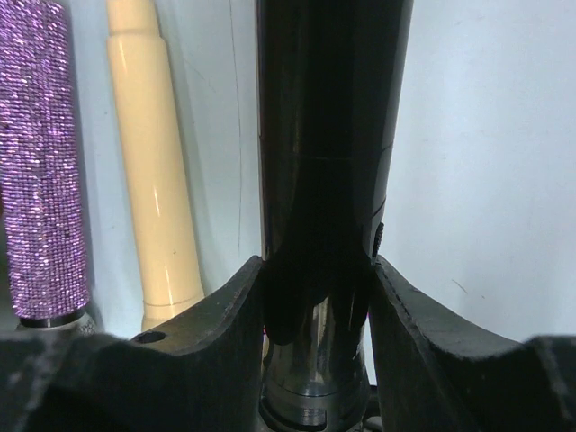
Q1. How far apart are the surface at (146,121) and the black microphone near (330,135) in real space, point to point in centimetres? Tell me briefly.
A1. 15.7 cm

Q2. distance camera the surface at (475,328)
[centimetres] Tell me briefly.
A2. The camera is 7.6 cm from the surface at (475,328).

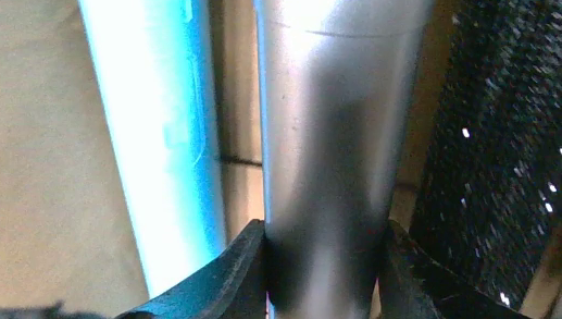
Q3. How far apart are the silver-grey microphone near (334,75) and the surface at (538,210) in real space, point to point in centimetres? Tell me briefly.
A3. 6.6 cm

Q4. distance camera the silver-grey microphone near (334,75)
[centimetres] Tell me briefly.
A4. The camera is 9.0 cm from the silver-grey microphone near (334,75).

